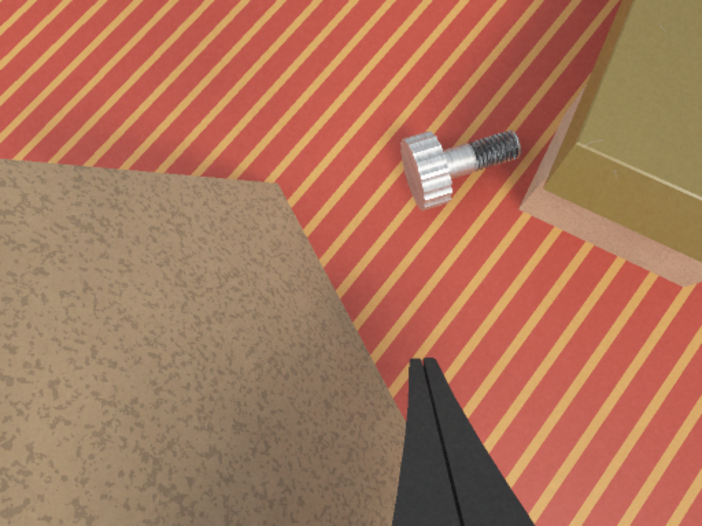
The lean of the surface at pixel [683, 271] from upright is 0°.
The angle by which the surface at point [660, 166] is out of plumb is 74°.
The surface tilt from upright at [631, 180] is 16°.
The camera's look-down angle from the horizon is 77°.
